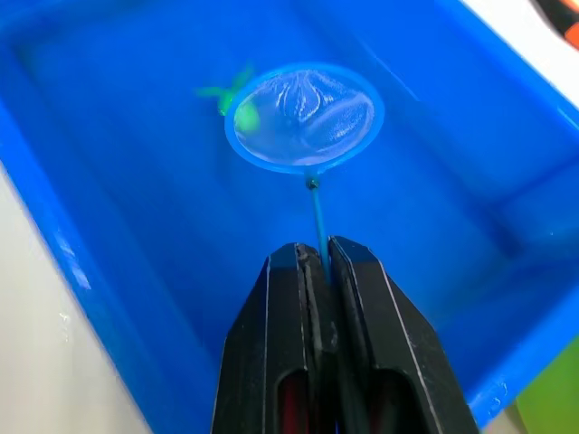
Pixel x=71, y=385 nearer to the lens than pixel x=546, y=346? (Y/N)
N.
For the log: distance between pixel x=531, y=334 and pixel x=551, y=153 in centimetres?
9.1
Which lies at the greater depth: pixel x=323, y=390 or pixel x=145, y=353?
pixel x=145, y=353
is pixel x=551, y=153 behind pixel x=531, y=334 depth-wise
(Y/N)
Y.
